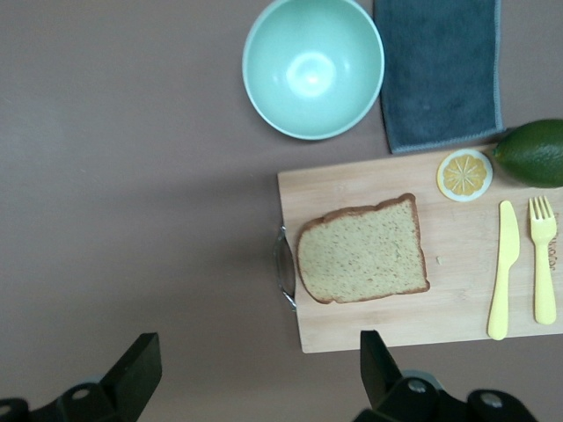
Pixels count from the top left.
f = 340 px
I need to know which of the point at (544, 182) and the point at (140, 42) is farther from the camera.
Answer: The point at (140, 42).
Report the depth value at the plain brown bread slice at (362, 250). [mm] A rough figure will do.
Answer: 387 mm.
What's the straight distance from the plain brown bread slice at (362, 250) over to the point at (544, 182) (mm)? A rough figure will do.
Answer: 186 mm.
Say whether the point at (293, 148) sits closer to the lens than the point at (223, 343) does.
Answer: Yep.
What's nearer the camera in this picture, the point at (270, 292) or the point at (208, 48)?
Answer: The point at (208, 48).
Let me know whether the point at (373, 389) is farther from the camera than 67 mm.
Answer: Yep.
